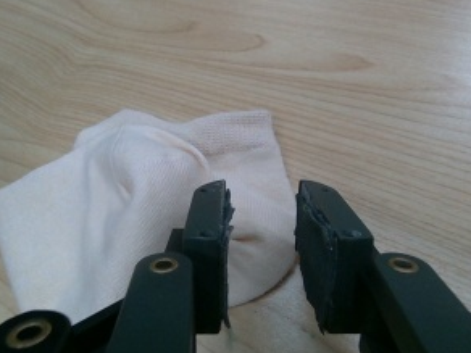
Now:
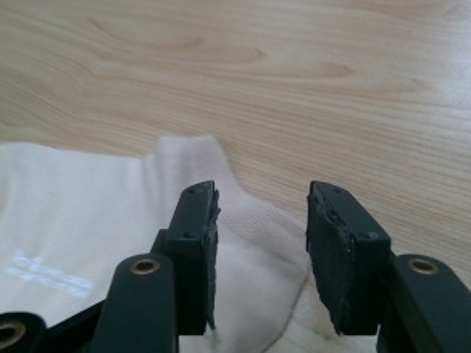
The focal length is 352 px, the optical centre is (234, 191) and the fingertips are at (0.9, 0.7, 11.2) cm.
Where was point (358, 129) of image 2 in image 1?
[375, 137]
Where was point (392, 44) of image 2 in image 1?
[418, 30]
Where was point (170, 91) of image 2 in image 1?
[156, 82]
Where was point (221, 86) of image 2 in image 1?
[215, 78]
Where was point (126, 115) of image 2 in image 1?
[105, 111]
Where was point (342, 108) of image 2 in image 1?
[356, 110]
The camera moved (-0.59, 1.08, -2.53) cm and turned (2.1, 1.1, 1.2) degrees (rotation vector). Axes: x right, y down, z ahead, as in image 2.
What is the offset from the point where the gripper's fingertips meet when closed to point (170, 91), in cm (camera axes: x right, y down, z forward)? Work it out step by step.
Match in image 1: (156, 82)
Lens distortion: small
With the camera's turn undone = (156, 82) rotated by (-2.1, -1.1, -1.2) degrees = (148, 97)
Disparity in x = 148 - 170 = -22 px
Pixels from centre = 148 - 234 = -86 px
Depth = (focal length * move right - pixels from centre * move ahead) / disparity = (352 * (-0.59) - (-86) * (-2.53)) / (-22) = (-207.68 - 217.58) / (-22) = -425.26 / (-22) = 19.3 cm
Right of the camera = (x - centre x) * depth / focal length = (170 - 234) * 19.3 / 352 = -3.5 cm
Down from the camera = (y - centre y) * depth / focal length = (91 - 191) * 19.3 / 352 = -5.5 cm
Offset = (right, down, depth) - fingertips = (-3.5, -5.5, 19.3) - (0.9, 0.7, 11.2) = (-4.4, -6.2, 8.1) cm
If I closed now, would that point be between the fingertips? no
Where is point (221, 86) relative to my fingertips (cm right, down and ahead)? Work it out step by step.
Match in image 1: (215, 78)
Lens distortion: small
With the camera's turn undone = (215, 78) rotated by (-2.1, -1.1, -1.2) degrees = (206, 92)
Disparity in x = 206 - 221 = -15 px
Pixels from centre = 206 - 234 = -28 px
Depth = (focal length * move right - pixels from centre * move ahead) / disparity = (352 * (-0.59) - (-28) * (-2.53)) / (-15) = (-207.68 - 70.84) / (-15) = -278.52 / (-15) = 18.6 cm
Right of the camera = (x - centre x) * depth / focal length = (221 - 234) * 18.6 / 352 = -0.7 cm
Down from the camera = (y - centre y) * depth / focal length = (86 - 191) * 18.6 / 352 = -5.5 cm
Offset = (right, down, depth) - fingertips = (-0.7, -5.5, 18.6) - (0.9, 0.7, 11.2) = (-1.6, -6.2, 7.4) cm
If I closed now, would that point be between the fingertips? no
